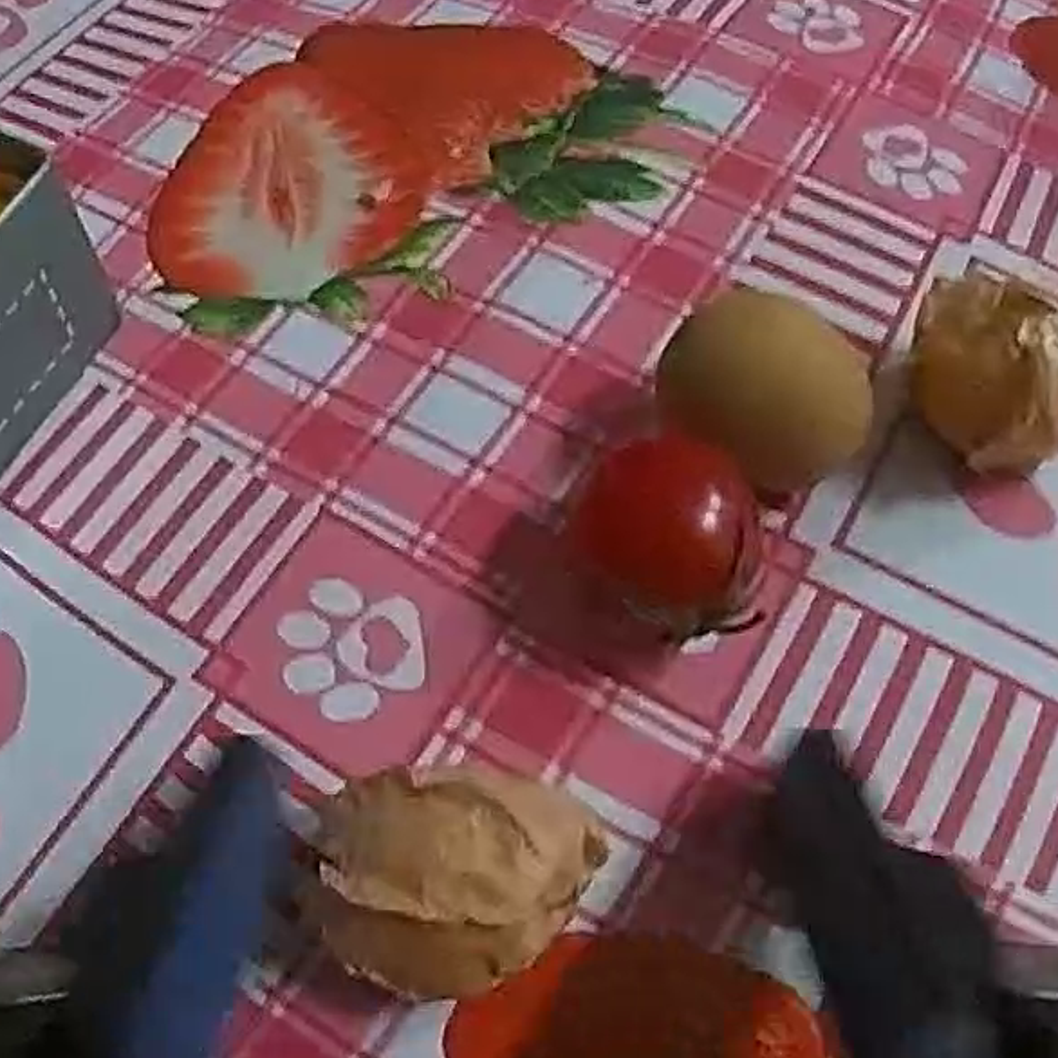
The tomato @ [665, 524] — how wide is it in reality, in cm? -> Around 2.1 cm, I'd say.
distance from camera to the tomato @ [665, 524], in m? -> Roughly 0.124 m from the viewpoint.
